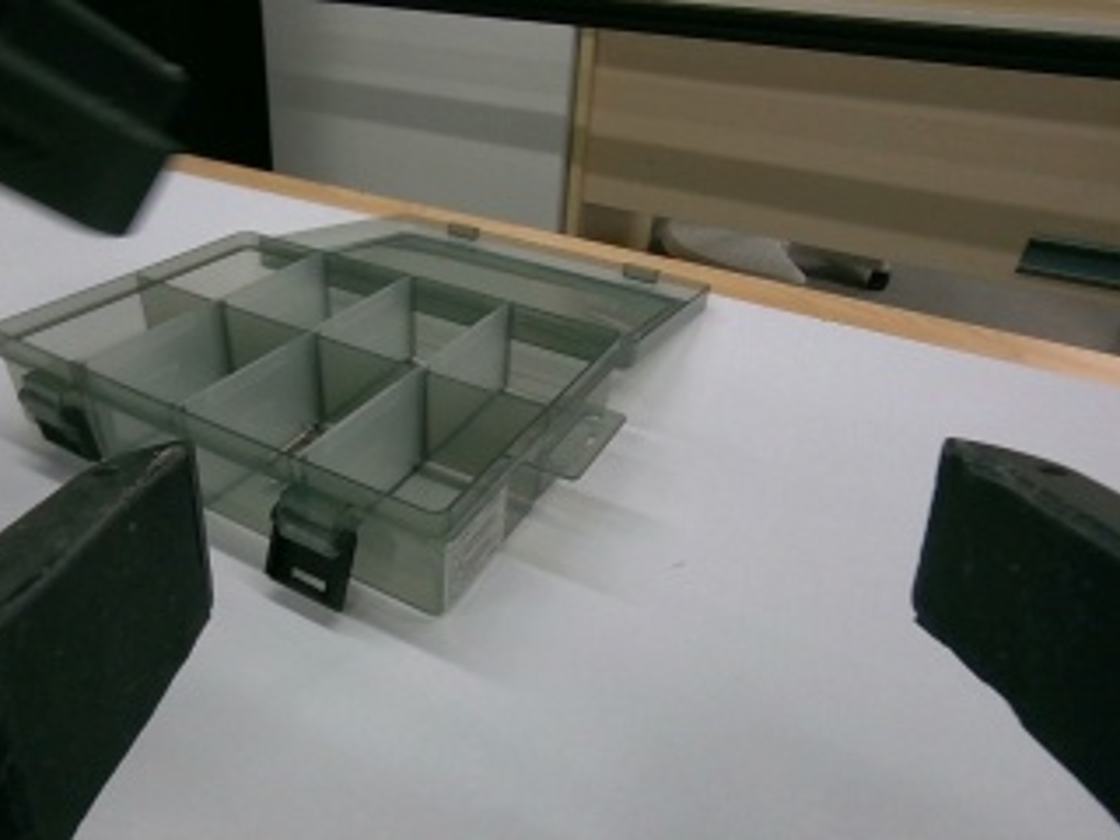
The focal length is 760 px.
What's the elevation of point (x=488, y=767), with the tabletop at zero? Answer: 0.0 inches
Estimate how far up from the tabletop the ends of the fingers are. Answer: 4.0 inches
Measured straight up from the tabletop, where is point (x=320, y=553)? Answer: 0.8 inches
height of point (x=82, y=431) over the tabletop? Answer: 0.7 inches
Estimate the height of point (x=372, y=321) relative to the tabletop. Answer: 1.3 inches
